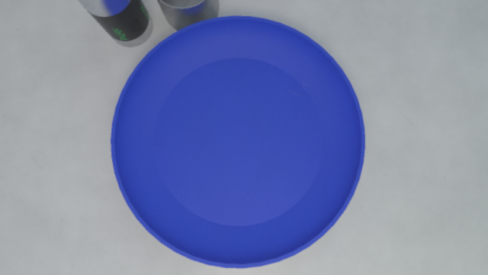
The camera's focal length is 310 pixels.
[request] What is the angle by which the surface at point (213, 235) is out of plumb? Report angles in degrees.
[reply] Around 62°.
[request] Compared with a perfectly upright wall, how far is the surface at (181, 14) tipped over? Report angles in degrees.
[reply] Around 0°.
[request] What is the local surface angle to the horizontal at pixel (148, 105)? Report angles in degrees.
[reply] Around 28°.
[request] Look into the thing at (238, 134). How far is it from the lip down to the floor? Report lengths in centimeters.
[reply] Around 2.7 cm.
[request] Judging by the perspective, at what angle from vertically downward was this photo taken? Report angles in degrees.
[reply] Around 8°.
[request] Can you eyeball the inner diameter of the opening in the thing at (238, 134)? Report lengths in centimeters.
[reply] Around 23.3 cm.
